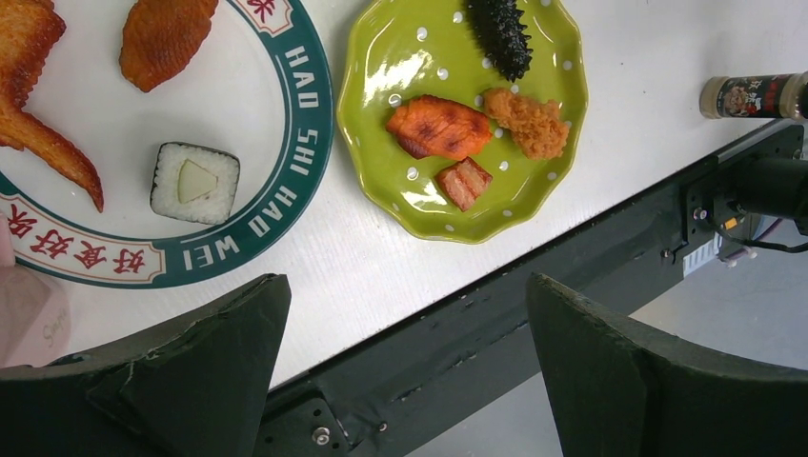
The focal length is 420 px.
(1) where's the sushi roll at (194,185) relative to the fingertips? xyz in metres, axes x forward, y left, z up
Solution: (0.074, 0.115, 0.044)
